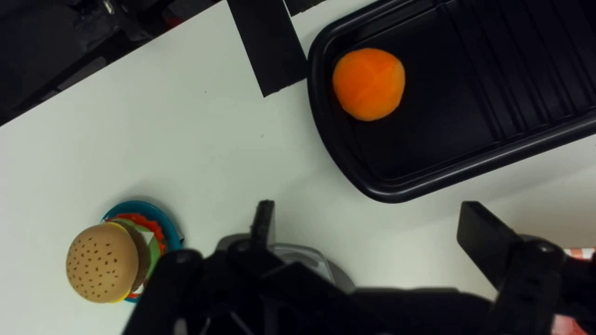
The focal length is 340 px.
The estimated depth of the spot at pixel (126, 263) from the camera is 28.1 cm.
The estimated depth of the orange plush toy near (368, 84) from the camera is 25.3 cm.
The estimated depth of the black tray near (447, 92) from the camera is 28.1 cm.
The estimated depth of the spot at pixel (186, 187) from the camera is 33.6 cm.
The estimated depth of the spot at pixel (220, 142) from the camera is 32.8 cm.
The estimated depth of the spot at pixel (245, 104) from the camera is 32.3 cm.
